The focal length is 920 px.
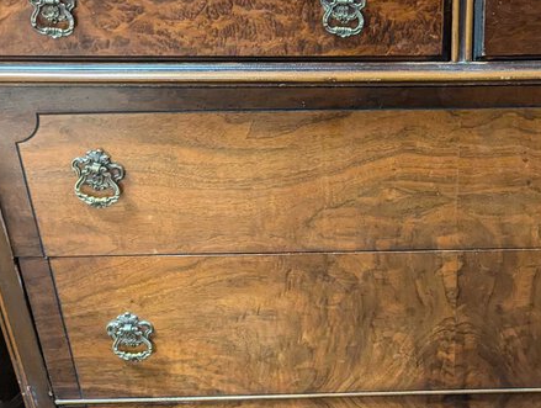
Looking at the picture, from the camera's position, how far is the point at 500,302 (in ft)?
3.74

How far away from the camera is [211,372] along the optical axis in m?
1.22

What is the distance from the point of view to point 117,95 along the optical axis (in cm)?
107

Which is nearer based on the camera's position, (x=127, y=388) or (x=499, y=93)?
(x=499, y=93)

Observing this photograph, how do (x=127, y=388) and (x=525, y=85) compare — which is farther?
(x=127, y=388)

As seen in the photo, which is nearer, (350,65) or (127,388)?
(350,65)

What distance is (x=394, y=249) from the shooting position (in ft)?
3.68

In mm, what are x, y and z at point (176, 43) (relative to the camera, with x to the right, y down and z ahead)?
(-97, -171, 1030)

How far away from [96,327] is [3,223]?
0.17m

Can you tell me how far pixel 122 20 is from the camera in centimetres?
103

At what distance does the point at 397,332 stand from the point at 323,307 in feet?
0.33

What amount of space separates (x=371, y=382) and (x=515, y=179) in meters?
0.35

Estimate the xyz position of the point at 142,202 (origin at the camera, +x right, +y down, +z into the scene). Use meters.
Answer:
(-0.15, 0.00, 1.13)

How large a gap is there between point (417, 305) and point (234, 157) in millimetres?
295

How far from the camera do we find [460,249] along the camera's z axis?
111 cm

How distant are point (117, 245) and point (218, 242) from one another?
0.12 meters

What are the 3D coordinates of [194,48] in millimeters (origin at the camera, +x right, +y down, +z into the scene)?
(-79, -166, 1031)

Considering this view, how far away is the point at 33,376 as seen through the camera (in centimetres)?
125

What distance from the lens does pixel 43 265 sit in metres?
1.18

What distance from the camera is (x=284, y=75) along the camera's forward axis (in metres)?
1.02

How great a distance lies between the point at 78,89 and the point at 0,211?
19 cm
